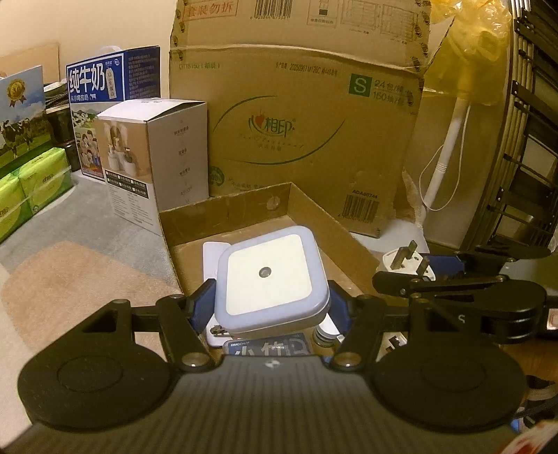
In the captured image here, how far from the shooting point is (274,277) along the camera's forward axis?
5.21 inches

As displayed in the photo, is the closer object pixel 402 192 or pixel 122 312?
pixel 122 312

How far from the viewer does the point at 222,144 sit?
0.410 m

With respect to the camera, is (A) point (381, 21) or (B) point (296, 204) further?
(B) point (296, 204)

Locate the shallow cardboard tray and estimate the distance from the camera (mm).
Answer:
(227, 210), 370 mm

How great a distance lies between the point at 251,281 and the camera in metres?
0.135

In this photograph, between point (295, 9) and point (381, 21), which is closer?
point (381, 21)

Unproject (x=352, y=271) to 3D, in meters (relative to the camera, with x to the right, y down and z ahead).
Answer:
(0.106, 0.066, 0.329)

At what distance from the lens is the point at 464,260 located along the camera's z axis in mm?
176

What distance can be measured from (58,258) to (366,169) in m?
0.491

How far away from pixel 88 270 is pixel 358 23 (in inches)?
19.51

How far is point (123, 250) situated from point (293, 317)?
32.1 cm

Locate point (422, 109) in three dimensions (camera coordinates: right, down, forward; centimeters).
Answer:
(51.3, -37.9, 72.0)

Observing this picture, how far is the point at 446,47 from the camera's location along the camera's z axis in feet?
1.475

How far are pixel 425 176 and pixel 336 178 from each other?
2.000 ft

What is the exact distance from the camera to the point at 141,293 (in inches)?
11.30

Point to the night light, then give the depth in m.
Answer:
[272, 279], 0.132 m

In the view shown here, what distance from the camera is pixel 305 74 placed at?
0.308 meters

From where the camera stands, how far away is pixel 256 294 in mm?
128
